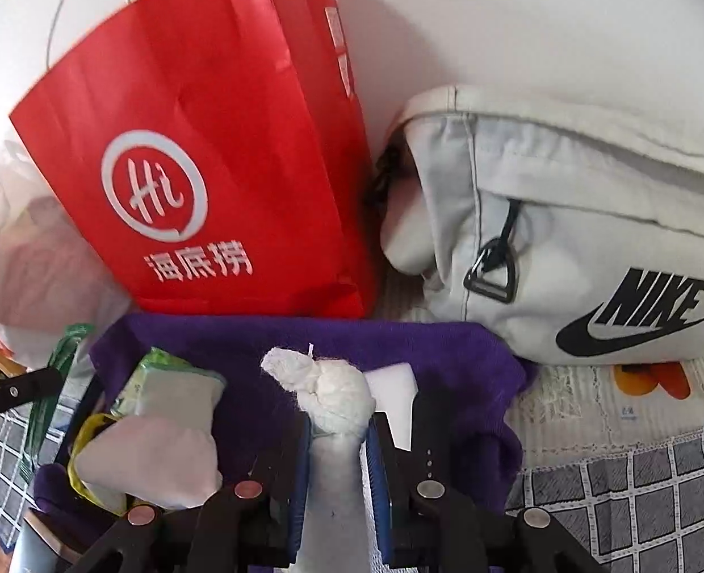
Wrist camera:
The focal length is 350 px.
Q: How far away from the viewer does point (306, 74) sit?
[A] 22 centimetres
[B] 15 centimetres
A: B
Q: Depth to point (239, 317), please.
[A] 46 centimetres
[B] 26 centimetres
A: B
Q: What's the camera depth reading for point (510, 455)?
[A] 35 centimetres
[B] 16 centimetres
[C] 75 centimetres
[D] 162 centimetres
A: B
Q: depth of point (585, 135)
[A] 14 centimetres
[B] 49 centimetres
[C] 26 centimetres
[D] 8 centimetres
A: A
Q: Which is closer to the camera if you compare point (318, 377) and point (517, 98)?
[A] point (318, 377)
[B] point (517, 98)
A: A
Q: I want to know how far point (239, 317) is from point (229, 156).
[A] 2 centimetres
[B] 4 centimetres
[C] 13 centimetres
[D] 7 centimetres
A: C
